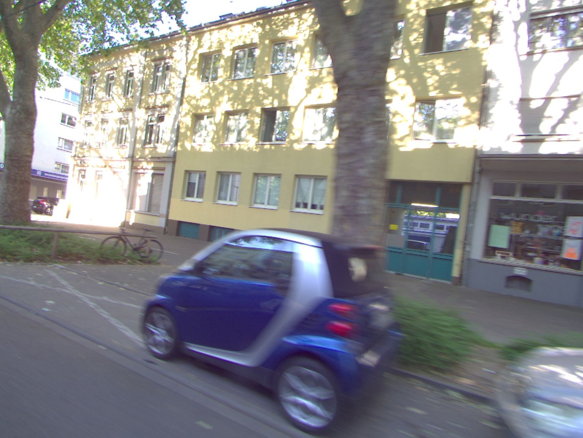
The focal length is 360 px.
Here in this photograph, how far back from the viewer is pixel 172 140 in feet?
74.7

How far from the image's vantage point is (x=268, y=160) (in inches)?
749

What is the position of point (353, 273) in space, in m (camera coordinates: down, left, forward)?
(0.43, -0.51, 3.01)

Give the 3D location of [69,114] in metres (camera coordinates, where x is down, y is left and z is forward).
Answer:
(-11.77, 26.19, 41.28)

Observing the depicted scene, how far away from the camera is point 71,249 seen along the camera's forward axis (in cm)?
882

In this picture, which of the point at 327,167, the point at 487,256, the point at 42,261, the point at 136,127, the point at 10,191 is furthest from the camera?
the point at 136,127

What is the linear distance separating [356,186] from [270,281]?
6.04ft

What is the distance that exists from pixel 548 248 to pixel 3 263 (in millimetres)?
18794

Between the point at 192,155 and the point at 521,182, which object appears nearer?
the point at 521,182

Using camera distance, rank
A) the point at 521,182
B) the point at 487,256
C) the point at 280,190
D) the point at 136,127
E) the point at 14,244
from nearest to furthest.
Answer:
the point at 14,244 → the point at 521,182 → the point at 487,256 → the point at 280,190 → the point at 136,127

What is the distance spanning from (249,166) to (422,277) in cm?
1023

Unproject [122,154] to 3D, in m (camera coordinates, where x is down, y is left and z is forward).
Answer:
(-4.42, 12.15, 25.33)

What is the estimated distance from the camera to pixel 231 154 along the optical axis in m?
20.3

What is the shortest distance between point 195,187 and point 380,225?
65.5 ft

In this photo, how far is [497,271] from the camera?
542 inches

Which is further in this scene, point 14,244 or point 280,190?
point 280,190

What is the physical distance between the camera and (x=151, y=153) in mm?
23806

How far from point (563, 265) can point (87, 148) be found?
30711mm

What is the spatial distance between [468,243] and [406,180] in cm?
341

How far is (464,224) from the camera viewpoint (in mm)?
14513

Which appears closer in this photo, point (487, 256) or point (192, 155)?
point (487, 256)

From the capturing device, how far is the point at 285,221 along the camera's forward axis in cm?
1821

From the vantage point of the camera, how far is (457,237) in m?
14.8
